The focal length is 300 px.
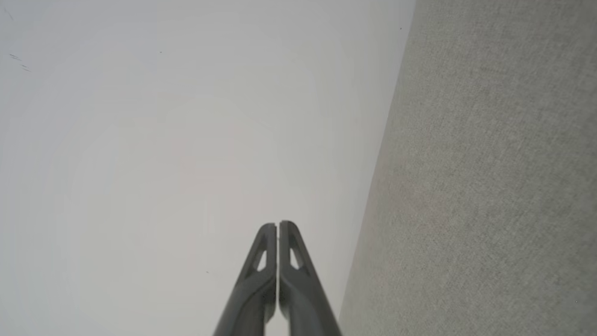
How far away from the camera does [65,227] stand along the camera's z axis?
1.989ft

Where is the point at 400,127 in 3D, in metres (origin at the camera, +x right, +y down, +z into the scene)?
(0.115, -0.046, 0.352)

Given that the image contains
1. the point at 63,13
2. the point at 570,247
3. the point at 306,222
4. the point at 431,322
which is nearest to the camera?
the point at 570,247

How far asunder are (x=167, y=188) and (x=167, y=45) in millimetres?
279

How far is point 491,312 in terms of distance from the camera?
0.626 feet

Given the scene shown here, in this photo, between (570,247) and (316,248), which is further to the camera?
(316,248)

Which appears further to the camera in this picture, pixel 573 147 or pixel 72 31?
pixel 72 31

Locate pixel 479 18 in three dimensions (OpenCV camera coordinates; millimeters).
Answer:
(129, -107, 225)

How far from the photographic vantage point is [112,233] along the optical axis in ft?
2.060

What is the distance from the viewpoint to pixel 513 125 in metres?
0.185

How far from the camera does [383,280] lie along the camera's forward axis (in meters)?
0.365

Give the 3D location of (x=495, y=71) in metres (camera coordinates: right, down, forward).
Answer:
(0.127, -0.062, 0.203)

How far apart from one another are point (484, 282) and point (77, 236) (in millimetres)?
753

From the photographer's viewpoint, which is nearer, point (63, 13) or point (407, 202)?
point (407, 202)

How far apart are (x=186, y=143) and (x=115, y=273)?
15.67 inches

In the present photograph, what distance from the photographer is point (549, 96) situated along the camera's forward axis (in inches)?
6.42

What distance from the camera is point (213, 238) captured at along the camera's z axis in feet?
2.204

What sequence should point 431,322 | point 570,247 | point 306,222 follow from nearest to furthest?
point 570,247
point 431,322
point 306,222

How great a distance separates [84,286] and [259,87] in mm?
659

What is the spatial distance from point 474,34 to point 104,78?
53.6 cm

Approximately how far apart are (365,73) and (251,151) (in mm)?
256

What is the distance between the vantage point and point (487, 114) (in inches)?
8.18

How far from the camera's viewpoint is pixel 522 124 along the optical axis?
17.9cm
